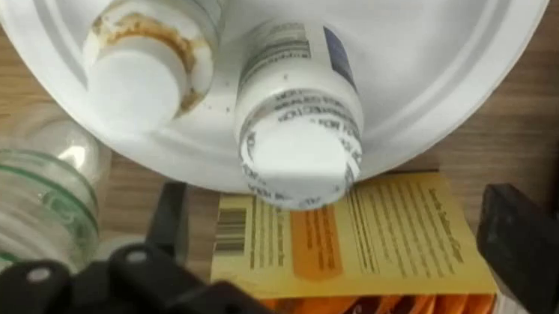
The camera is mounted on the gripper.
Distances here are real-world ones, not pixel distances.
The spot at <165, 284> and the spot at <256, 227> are 14.7 cm apart.
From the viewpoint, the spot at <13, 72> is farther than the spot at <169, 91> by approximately 10.1 cm.
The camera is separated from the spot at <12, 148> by 21.1 cm.
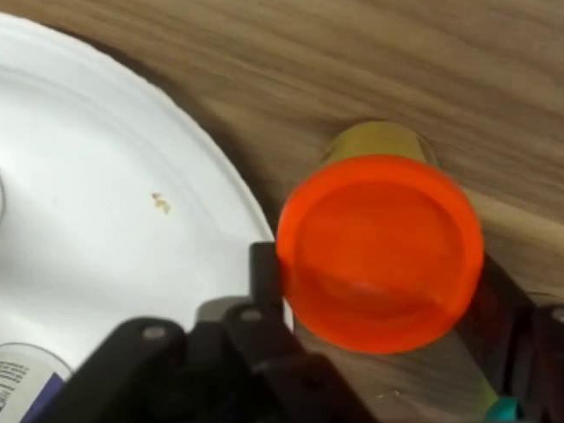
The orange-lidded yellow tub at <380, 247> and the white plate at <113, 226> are 10.9 cm apart.
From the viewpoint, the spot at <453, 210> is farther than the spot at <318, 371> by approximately 5.0 cm.
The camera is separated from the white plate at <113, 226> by 22.6 cm.
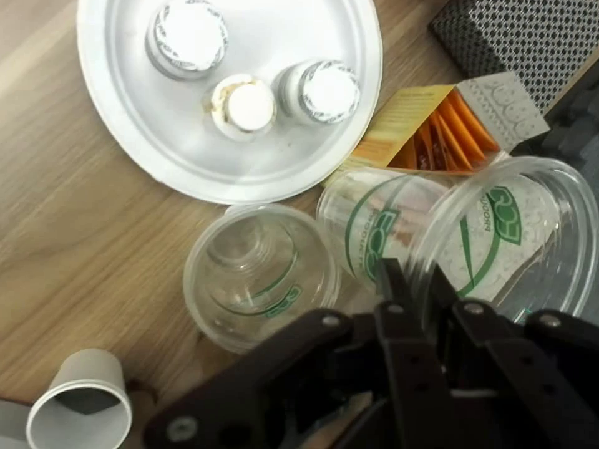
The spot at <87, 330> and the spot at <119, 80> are 19.2 cm apart.
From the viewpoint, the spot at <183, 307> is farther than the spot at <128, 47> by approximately 6.4 cm.
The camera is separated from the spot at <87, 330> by 36.8 cm.
